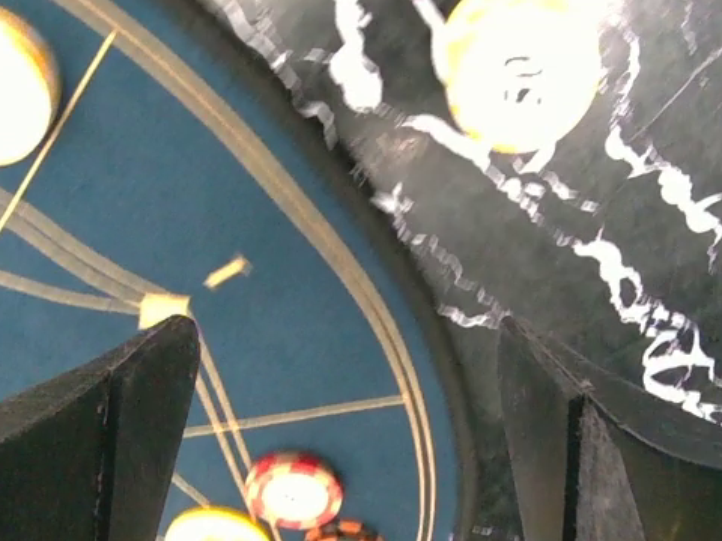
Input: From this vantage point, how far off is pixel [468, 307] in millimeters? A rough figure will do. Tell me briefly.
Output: Depth: 242 mm.
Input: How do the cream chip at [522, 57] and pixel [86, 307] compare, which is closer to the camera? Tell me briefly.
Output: The cream chip at [522, 57].
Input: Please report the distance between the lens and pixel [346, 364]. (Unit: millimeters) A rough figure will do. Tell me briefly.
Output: 254 mm or so.
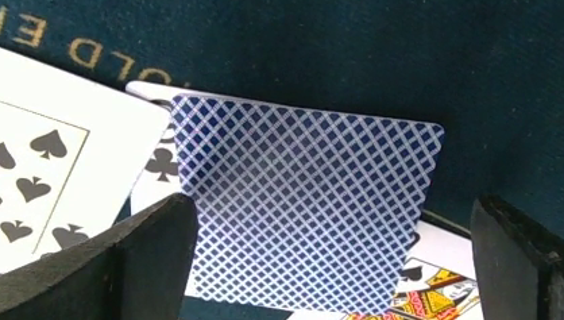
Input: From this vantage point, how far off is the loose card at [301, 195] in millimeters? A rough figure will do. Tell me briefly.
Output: Depth: 153 mm.
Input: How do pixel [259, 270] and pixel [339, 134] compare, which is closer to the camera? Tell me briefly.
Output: Pixel [339, 134].
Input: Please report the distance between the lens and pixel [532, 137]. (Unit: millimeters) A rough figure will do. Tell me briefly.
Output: 131 mm or so.
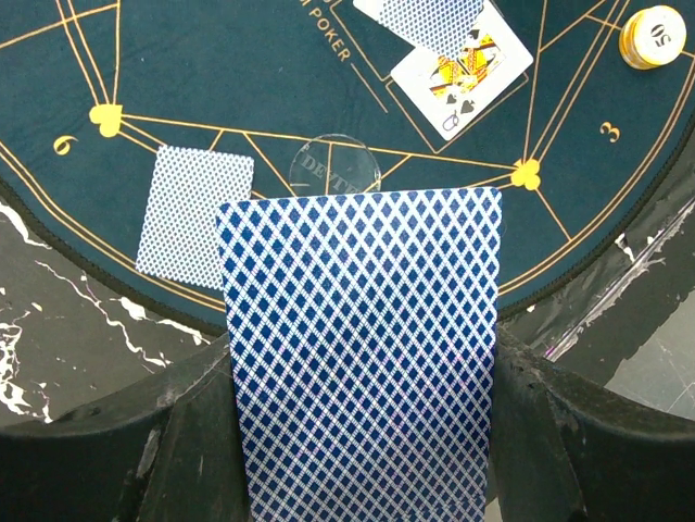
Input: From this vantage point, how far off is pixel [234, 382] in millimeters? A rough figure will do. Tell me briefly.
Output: Depth: 104 mm.
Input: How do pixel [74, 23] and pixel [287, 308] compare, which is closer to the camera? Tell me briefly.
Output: Pixel [287, 308].
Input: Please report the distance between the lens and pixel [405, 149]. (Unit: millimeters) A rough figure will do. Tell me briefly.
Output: 334 mm or so.
